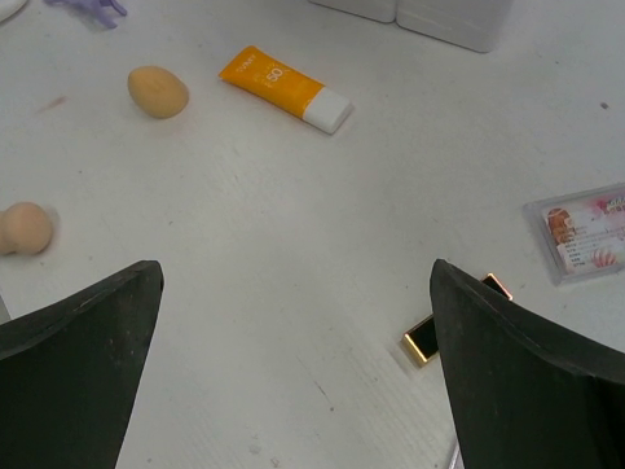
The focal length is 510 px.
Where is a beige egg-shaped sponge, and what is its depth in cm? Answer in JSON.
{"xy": [26, 224], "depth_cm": 36.6}
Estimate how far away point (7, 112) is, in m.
0.451
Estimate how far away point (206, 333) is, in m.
0.356
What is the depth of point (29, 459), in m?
0.082
